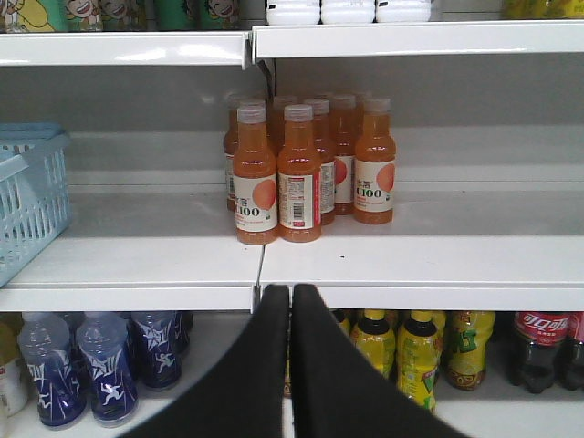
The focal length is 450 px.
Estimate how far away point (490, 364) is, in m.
0.84
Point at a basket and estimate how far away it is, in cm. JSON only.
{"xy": [35, 209], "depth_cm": 62.3}
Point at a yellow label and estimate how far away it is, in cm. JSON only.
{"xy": [416, 350], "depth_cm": 66.6}
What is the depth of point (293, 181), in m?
0.63
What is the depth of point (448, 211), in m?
0.77
